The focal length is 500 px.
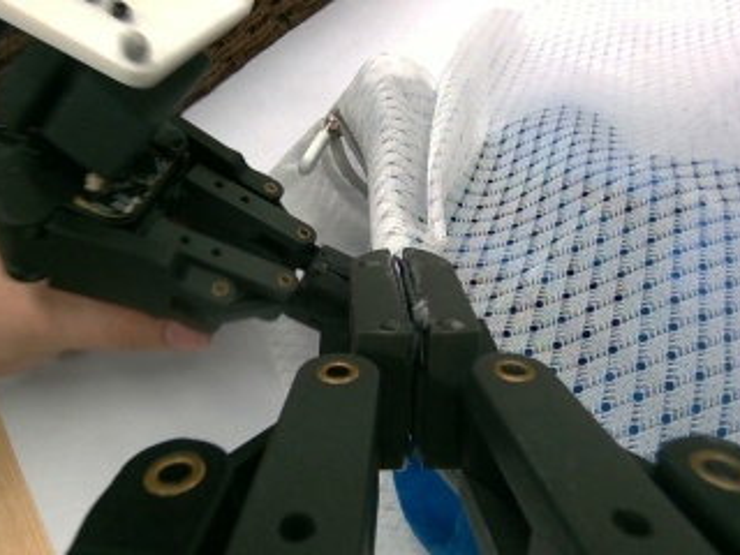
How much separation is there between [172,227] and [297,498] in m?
0.119

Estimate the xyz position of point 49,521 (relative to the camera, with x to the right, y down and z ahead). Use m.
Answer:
(-0.131, 0.100, 0.203)

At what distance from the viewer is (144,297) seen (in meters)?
0.147

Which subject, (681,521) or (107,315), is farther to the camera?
(107,315)

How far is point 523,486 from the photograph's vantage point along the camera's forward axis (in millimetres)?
57

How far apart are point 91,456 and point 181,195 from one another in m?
0.129

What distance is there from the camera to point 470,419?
0.075m

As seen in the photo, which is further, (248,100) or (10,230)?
(248,100)

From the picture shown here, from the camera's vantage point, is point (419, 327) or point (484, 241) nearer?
point (419, 327)

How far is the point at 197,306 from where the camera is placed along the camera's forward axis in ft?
0.490

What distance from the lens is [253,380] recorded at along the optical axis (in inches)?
8.48

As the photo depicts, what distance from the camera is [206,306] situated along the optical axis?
148 mm

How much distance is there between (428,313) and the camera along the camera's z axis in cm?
8.2

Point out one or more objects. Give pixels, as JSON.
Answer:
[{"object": "white mesh bag", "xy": [687, 232]}]

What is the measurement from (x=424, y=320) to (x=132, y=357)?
200mm

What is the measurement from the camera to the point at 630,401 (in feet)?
0.542

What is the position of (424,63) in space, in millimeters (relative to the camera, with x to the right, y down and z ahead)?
(33, -129, 302)
